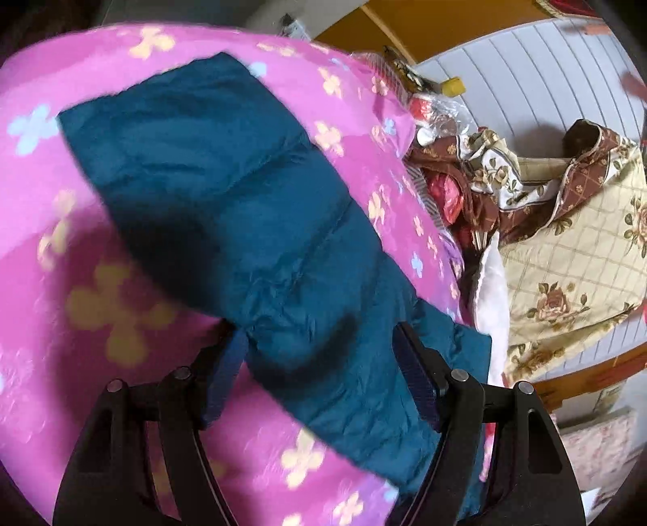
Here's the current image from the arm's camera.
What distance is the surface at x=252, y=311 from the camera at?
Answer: 0.128 meters
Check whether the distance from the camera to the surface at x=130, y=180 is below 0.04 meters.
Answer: no
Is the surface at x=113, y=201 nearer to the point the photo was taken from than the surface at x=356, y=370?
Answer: yes
